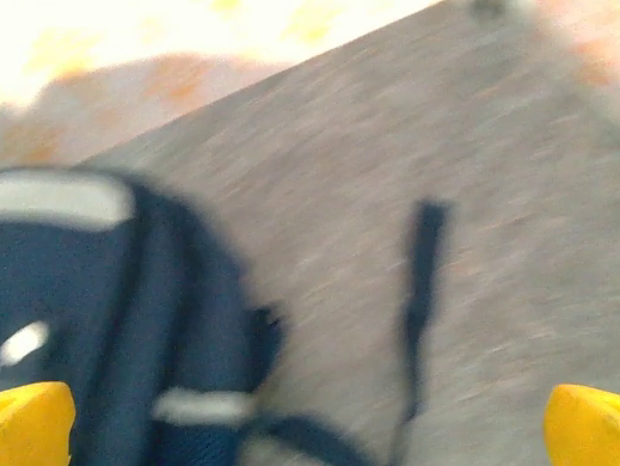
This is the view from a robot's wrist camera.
**How far apart are the point at 38,38 and the loose strap @ 419,295 in real space, point to point? Answer in centimetres.**
34.9cm

**For the loose strap @ 419,295 and the point at 259,25, whose distance to the camera is larger?**
the point at 259,25

**For this photo, is the point at 38,38 or the point at 111,267 closer to the camera?**
the point at 111,267

**Is the point at 73,295 further back in the scene than the point at 467,337? True or false?**
false

**What's the z-distance of the point at 16,335 from the camera? Answer in centimetres.**
23.8cm

**How much distance separates the camera from the point at 206,393? Answer in centimetres.**
23.5cm

**Any idea how far the point at 73,295 is from the point at 206,393? Answer in centimetres.**
9.0cm

